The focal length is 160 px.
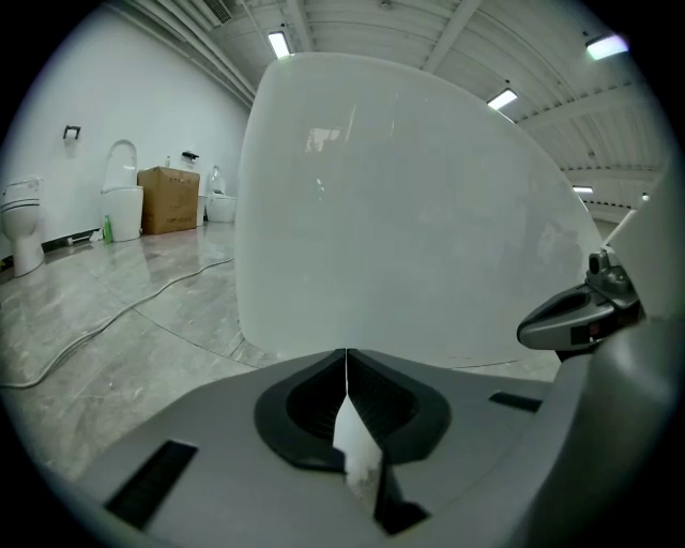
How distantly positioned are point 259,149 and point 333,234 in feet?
0.580

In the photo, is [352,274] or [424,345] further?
[424,345]

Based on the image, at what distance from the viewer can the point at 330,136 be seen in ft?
0.609

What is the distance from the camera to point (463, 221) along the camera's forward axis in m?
0.220

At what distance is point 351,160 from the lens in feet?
0.646

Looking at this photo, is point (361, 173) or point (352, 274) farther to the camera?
point (352, 274)

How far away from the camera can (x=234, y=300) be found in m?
0.439

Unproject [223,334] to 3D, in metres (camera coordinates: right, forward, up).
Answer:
(-0.274, 0.305, -0.141)

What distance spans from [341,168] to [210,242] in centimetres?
130.8

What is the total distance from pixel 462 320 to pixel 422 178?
280mm

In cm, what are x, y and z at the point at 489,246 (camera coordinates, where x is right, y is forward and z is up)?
(26.5, 23.2, 4.7)

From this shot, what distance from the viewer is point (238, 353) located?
0.272 meters

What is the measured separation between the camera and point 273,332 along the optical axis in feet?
0.943

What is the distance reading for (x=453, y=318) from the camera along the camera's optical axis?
0.276 meters

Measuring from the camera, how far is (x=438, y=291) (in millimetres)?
258

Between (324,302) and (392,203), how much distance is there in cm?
18.6
